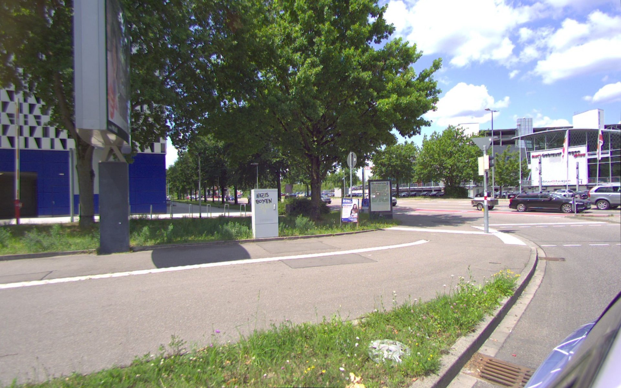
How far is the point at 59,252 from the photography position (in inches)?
294

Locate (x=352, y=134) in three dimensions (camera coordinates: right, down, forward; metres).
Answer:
(2.60, -3.04, 18.08)

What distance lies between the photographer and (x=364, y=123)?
702 inches

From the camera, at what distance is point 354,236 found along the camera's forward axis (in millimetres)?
10557

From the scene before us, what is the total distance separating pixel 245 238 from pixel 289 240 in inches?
51.9

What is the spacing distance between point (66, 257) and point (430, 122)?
15965 mm

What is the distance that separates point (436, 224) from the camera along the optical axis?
15604 millimetres

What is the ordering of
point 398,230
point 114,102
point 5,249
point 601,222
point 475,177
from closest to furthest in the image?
point 114,102
point 5,249
point 398,230
point 601,222
point 475,177

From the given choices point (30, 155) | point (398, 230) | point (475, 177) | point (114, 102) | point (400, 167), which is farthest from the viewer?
point (400, 167)

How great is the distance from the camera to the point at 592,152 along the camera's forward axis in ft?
177

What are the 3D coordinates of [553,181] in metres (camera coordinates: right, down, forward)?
(44.35, -1.47, 57.57)

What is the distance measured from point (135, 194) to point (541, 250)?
25958 mm

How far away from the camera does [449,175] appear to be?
184ft

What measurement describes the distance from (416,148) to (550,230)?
172 ft

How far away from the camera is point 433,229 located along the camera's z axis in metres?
13.6

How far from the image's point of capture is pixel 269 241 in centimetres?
948

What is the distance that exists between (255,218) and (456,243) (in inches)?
231

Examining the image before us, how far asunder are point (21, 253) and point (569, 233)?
16832 millimetres

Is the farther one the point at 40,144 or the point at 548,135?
the point at 548,135

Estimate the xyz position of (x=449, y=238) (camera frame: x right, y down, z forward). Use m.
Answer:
(4.66, 1.51, 10.45)

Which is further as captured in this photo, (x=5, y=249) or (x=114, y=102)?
(x=5, y=249)

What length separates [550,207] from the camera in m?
22.7
